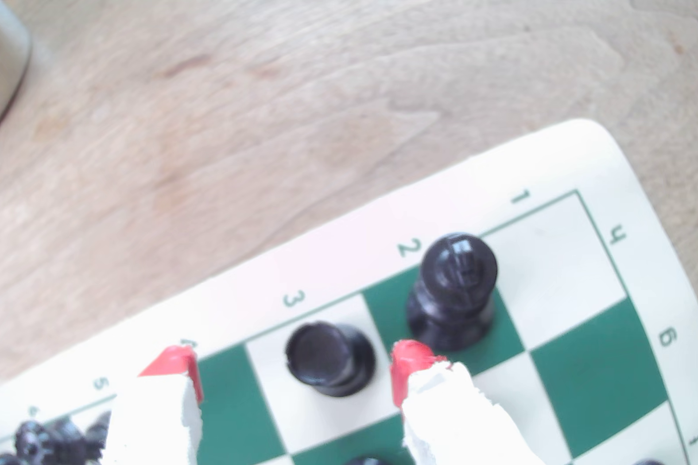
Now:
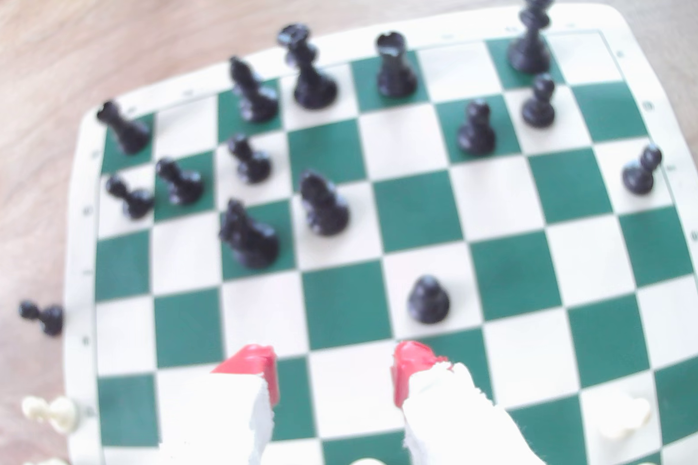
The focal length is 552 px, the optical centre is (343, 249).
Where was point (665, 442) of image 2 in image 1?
out of view
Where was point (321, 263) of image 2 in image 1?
out of view
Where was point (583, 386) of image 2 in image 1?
out of view
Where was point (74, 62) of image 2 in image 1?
out of view
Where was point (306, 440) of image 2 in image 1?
out of view
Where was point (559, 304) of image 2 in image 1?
out of view
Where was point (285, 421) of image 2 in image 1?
out of view
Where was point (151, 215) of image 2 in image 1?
out of view
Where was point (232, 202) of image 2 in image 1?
out of view
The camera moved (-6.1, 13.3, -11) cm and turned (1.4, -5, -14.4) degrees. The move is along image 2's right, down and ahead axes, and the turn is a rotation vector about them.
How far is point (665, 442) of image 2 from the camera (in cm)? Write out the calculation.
Same point in image 1: out of view, so can't triangulate
Estimated depth ≈ 18.5 cm
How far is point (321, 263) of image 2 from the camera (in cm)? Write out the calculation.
Same point in image 1: out of view, so can't triangulate
Estimated depth ≈ 24.2 cm
